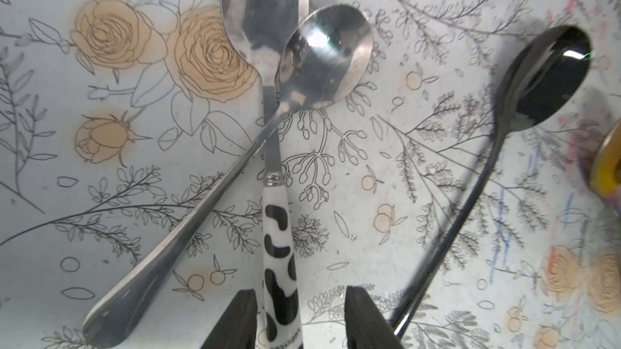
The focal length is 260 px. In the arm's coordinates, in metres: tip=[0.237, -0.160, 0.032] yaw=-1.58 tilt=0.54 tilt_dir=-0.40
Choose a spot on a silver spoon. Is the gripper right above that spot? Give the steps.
Silver spoon: pixel (327, 51)
Going straight down, the gripper lands at: (292, 287)
Error right in the image ≈ 0.014 m
Error up in the image ≈ 0.089 m
Image right, in the arm's axes = (cos(yaw), sin(yaw)) = (cos(-1.58), sin(-1.58)) = (-0.009, -1.000)
Image up, in the arm's axes = (-sin(yaw), cos(yaw)) = (1.000, -0.009)
Move = error right × image right + error up × image up = 0.014 × (-0.009, -1.000) + 0.089 × (1.000, -0.009) = (0.089, -0.015) m
Target = tip + move = (0.237, -0.160) + (0.089, -0.015) = (0.326, -0.175) m
Length of the move = √(0.089² + (-0.015)²) = 0.090 m
Lined up (within 0.02 m)? 0.090 ≥ 0.02, so no
